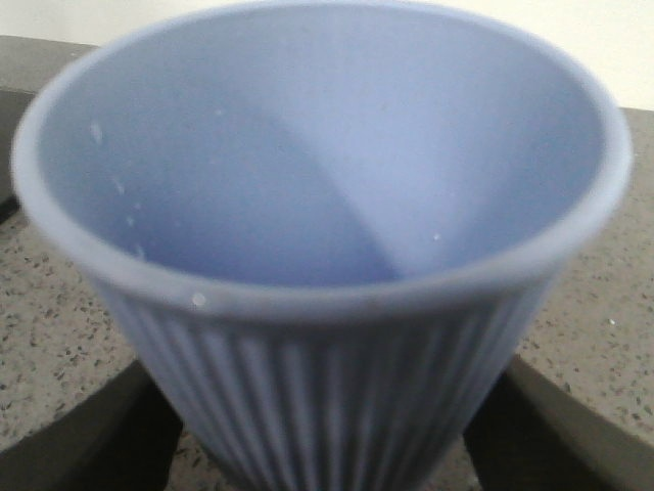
what is distance of the surface at x=43, y=387 to the camera -> Roughly 15.9 centimeters.
Checking: how far is the surface at x=422, y=101 from my camera right now? -> Roughly 10.8 centimeters.
What is the true 3D distance from the surface at x=68, y=230 to the surface at x=68, y=73? -> Roughly 3.7 centimeters.
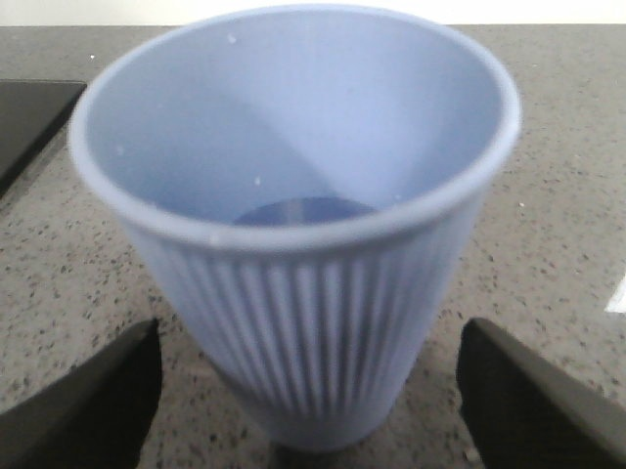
what is distance of the surface at x=418, y=232 to the camera -> Roughly 7.0 centimeters.
Checking: how far is the surface at x=527, y=275 from my camera right now? -> Roughly 19.3 centimeters.
What is the true 3D distance from the surface at x=527, y=275 to the surface at x=418, y=232? -> Roughly 14.3 centimeters.
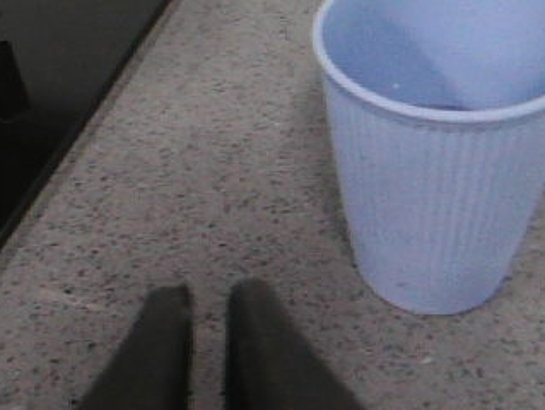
what is distance of the surface at x=311, y=397 to the camera -> Roughly 8.5 centimeters.
Checking: how far is the surface at x=375, y=202 from my camera right now? -> Roughly 27.0 centimeters.
What is the true 3D distance from the surface at x=480, y=395 to the surface at x=173, y=122? -> Roughly 18.6 centimeters.
